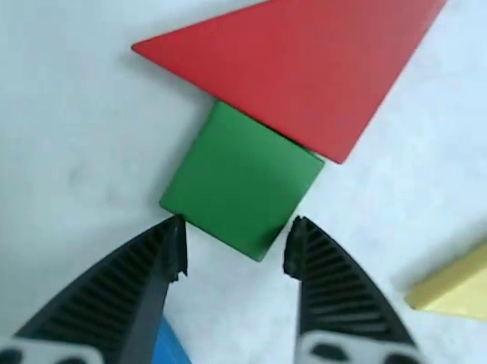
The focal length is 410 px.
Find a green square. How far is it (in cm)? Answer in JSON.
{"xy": [241, 177], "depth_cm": 12.5}
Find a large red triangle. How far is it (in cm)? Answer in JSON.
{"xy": [315, 68], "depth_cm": 11.9}
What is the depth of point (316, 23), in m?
0.116
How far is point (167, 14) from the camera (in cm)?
12.7
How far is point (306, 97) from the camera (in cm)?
12.1
